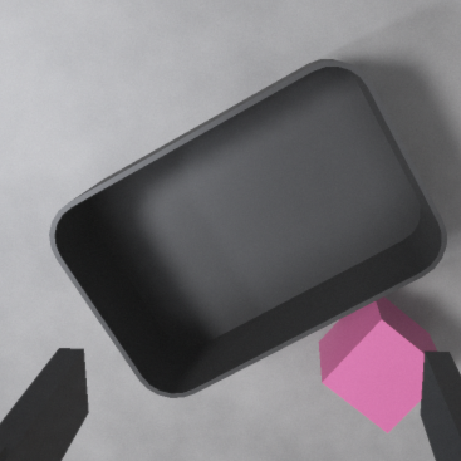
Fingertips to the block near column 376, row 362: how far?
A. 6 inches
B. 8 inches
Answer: A
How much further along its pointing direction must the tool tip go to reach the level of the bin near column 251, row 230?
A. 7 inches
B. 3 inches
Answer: A
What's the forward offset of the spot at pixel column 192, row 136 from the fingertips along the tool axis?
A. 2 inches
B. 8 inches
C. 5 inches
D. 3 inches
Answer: C
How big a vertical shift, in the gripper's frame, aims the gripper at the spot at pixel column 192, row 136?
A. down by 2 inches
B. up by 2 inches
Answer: B
